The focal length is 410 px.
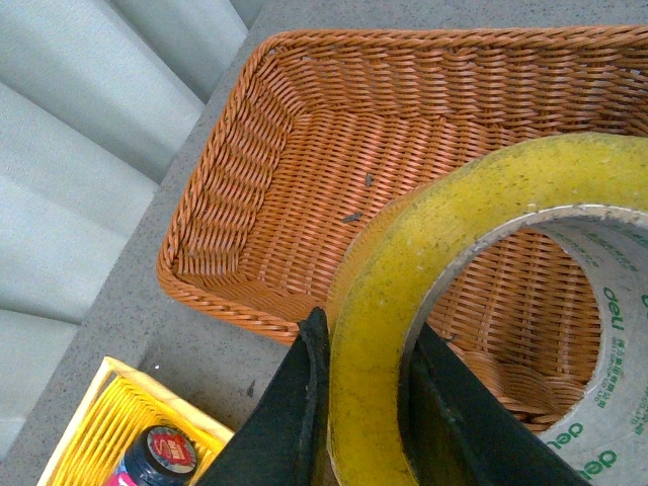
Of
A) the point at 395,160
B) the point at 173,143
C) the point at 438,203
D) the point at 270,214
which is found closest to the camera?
the point at 438,203

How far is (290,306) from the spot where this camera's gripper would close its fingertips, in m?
0.20

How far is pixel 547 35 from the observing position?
0.26 meters

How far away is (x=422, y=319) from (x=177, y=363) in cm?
31.7

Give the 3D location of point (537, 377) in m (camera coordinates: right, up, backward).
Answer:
(0.126, -0.075, -0.235)

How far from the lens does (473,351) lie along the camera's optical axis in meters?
0.26

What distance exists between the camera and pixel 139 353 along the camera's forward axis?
367 mm

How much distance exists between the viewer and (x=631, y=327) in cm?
12.2

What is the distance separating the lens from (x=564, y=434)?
0.13 meters

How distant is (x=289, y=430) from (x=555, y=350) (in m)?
0.23

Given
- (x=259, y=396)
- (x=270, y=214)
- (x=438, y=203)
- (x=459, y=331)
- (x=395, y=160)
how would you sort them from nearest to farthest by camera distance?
(x=438, y=203), (x=459, y=331), (x=259, y=396), (x=395, y=160), (x=270, y=214)

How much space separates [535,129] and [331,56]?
16.9 centimetres

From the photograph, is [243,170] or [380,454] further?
[243,170]

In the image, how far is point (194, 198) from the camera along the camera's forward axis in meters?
0.32

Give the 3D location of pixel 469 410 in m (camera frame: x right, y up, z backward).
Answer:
(0.024, -0.026, -0.066)

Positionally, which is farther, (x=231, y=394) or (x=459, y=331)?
(x=231, y=394)

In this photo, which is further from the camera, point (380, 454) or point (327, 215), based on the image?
point (327, 215)

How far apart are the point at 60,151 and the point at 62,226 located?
6.7 centimetres

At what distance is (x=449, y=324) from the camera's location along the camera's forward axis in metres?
0.27

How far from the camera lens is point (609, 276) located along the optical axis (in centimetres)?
12.3

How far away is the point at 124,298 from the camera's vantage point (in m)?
0.40

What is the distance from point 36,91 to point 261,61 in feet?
0.64

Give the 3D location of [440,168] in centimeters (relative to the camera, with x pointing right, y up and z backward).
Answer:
(9.1, 6.3, -31.4)

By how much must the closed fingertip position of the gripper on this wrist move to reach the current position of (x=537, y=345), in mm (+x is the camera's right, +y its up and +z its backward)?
(120, -40, -143)

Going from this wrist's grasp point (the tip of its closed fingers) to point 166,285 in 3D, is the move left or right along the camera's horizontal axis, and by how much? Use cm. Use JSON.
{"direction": "left", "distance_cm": 12.6}

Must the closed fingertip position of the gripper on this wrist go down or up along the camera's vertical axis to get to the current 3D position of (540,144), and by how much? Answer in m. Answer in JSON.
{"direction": "up", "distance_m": 0.039}

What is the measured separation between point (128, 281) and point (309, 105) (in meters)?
0.25
